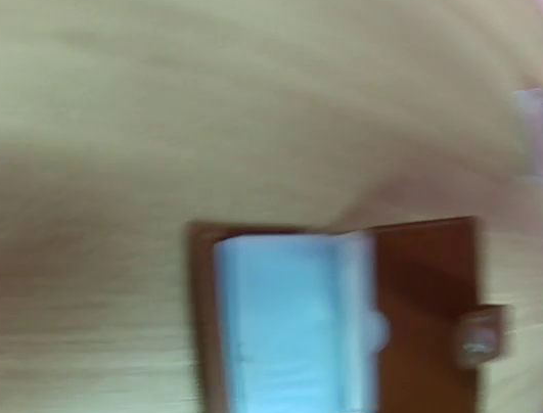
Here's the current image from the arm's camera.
(1) depth from camera for the spot at pixel <223, 102>
In centimetres, please. Just the number.
Solution: 20.5
(2) Depth to the spot at pixel <218, 166>, please. In centimetres, please. Just the number.
Solution: 19.8
(3) distance from the spot at pixel <181, 138> to the spot at pixel <168, 251>, in centimetres? Just the number.
Solution: 5.1
(4) Report the depth value at the spot at pixel <168, 251>. In centimetres, please. Just the number.
Solution: 17.8
(5) Does the gap between the lens and the spot at pixel <181, 138> exceed 41 cm?
Solution: Nope
(6) Where along the depth axis is the spot at pixel <454, 328>, counting from the camera, in centimetres? Just the number.
Solution: 18.1
